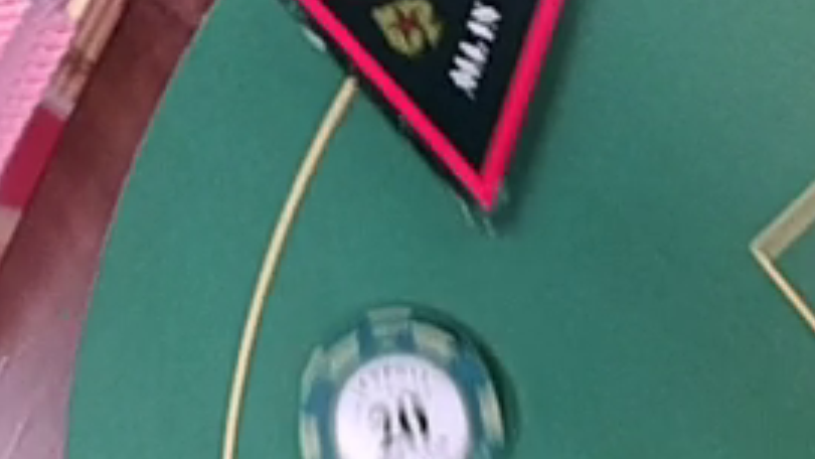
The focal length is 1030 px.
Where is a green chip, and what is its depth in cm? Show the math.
Position in the image: (402, 430)
Edges: (300, 422), (505, 422)
Size in the image = 505 - 300 = 205 px
Actual size ≈ 4.1 cm
Distance from the camera = focal length × actual size / size in the image = 1030 × 4.1 / 205 = 20.6 cm
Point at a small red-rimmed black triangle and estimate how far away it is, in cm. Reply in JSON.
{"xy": [445, 31], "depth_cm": 20.5}
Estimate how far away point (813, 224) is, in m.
0.212
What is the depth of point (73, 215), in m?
0.213
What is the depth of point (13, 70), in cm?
18.6
